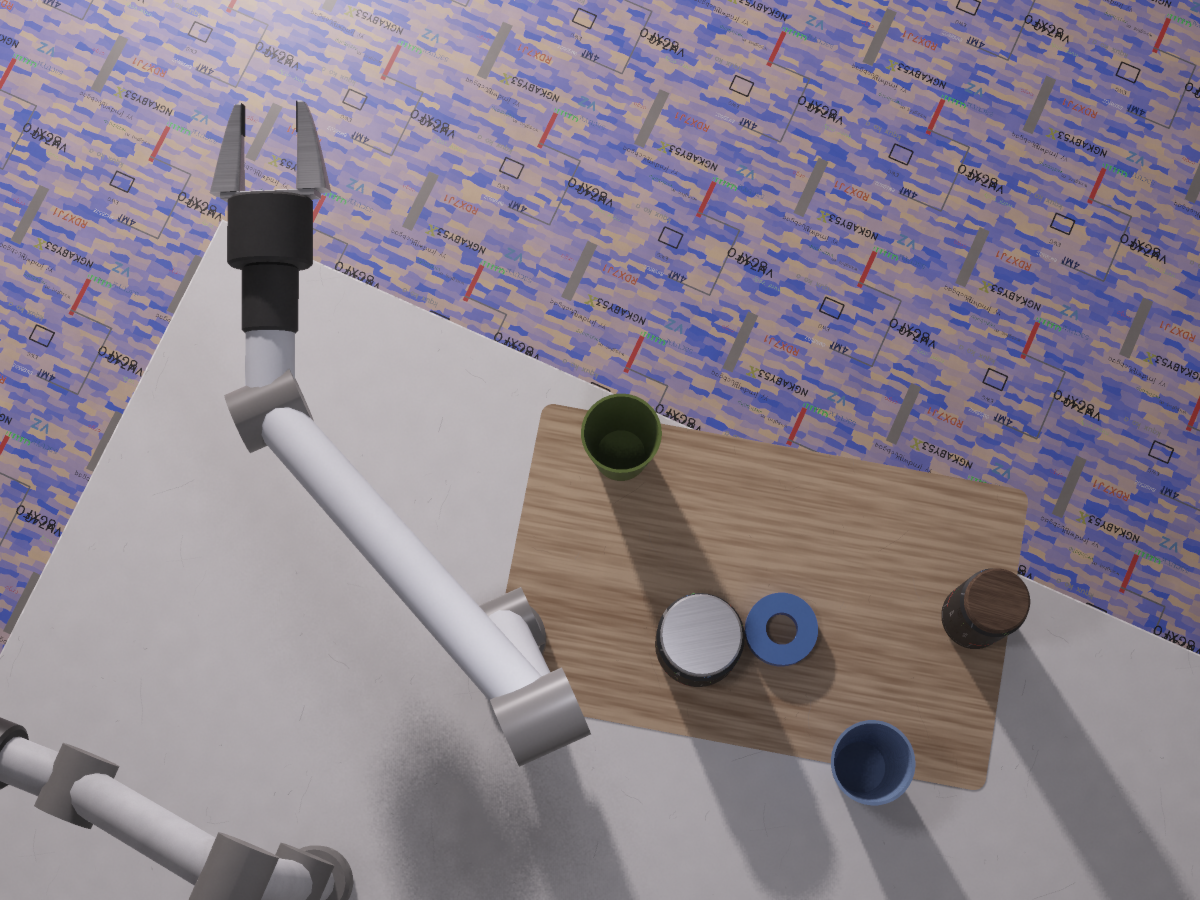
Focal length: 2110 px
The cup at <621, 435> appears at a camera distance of 2.15 meters.
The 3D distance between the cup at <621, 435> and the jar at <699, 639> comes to 0.25 meters.
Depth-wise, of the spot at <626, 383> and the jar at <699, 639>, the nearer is the jar at <699, 639>.
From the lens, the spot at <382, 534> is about 1.79 meters away.
